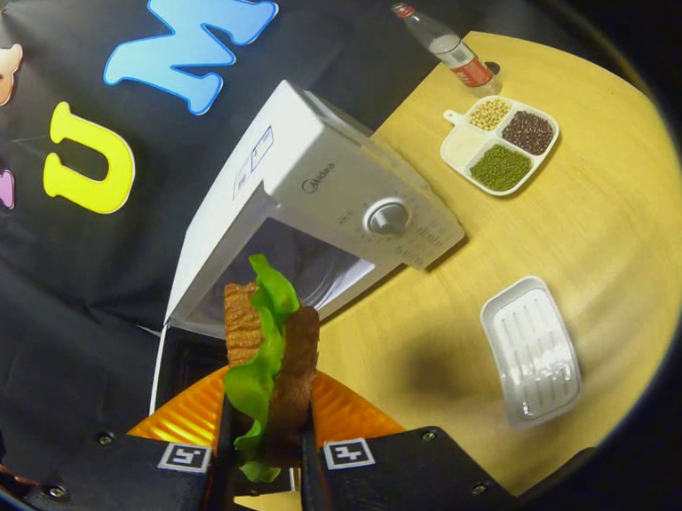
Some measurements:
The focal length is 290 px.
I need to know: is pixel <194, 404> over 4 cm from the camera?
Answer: Yes.
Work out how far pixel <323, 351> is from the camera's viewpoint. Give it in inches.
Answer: I'd estimate 18.6 in.
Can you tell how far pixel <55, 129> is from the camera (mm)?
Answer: Somewhere near 350 mm.
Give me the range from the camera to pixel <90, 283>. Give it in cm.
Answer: I'd say 65.3 cm.
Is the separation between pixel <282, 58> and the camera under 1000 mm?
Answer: Yes.
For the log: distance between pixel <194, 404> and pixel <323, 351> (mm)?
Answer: Roughly 405 mm in a straight line.
